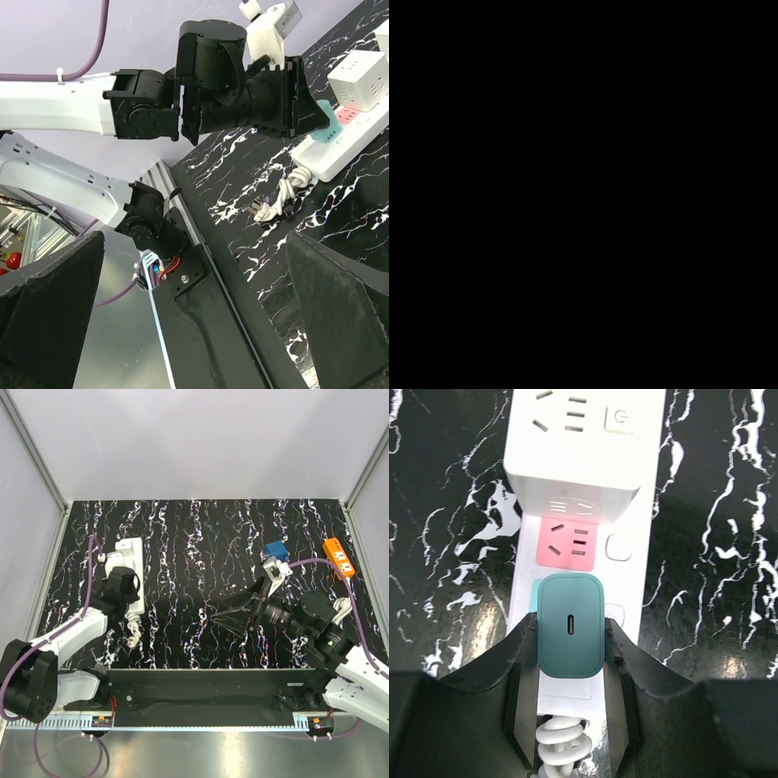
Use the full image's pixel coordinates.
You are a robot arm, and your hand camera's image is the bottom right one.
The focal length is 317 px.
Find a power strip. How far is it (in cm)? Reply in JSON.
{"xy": [585, 438], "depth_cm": 13.0}
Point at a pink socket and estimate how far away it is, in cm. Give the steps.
Pixel: (570, 543)
Edges: (538, 541), (594, 547)
Size in pixels = √((594 − 538)² + (547 − 541)²) = 56 px
Real size ≈ 3.3 cm
Distance from the camera = focal length × real size / size in pixels = 317 × 3.3 / 56 = 18.7 cm
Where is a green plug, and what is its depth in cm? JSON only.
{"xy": [572, 606], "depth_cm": 12.8}
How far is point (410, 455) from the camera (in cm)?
21.4
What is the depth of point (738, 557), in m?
0.23
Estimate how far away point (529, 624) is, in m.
0.13
